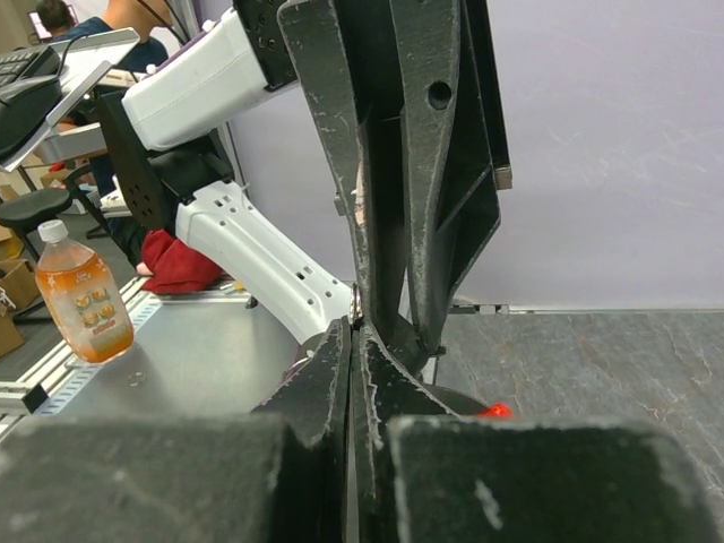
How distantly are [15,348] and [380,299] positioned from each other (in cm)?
268.8

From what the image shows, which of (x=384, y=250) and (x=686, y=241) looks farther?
(x=686, y=241)

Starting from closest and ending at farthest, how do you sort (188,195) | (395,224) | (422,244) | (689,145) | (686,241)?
1. (422,244)
2. (395,224)
3. (188,195)
4. (689,145)
5. (686,241)

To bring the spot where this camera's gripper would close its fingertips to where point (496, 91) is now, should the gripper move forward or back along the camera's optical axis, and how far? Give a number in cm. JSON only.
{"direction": "forward", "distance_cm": 4.4}

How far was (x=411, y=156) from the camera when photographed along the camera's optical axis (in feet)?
0.513

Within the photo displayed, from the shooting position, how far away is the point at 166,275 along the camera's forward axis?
2.708ft

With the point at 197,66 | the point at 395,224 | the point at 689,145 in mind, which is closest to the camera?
the point at 395,224

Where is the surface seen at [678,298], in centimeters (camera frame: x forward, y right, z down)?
(67.6, 43.8, 3.7)

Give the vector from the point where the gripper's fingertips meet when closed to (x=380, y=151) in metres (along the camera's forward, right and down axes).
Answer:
(0.023, 0.010, -0.060)

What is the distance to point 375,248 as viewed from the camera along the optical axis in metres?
0.159

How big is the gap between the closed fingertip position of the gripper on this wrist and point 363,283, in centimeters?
1.5

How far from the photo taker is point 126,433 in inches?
1.31

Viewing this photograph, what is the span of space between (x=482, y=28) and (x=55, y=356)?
2.514ft

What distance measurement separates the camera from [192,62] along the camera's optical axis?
0.340m

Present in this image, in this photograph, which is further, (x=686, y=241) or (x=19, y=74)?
(x=686, y=241)

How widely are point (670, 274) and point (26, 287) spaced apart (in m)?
2.891

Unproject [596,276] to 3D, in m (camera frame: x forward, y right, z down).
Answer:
(0.688, 0.330, 0.007)

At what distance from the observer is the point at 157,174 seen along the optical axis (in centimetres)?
42.3

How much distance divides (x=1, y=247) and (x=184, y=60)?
10.651ft

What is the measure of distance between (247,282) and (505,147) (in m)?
0.297

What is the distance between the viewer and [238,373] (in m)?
0.622

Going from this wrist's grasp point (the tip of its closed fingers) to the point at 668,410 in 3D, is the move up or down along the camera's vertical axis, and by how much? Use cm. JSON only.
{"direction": "down", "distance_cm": 11.9}

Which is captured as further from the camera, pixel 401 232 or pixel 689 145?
pixel 689 145

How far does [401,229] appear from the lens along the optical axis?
182 millimetres

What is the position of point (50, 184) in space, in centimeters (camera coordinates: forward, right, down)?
(301.1, -194.4, -54.0)

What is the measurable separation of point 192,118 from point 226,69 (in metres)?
0.065

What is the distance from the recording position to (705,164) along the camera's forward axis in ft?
1.916
